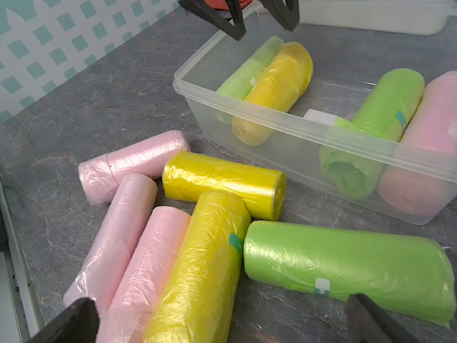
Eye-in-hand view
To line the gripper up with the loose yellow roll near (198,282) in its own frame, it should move 1 inch to the left and 3 inches down.
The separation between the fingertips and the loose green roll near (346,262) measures 5 inches.
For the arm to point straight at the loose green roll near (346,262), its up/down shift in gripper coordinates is 2 inches down.
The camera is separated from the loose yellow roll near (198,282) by 8 inches.
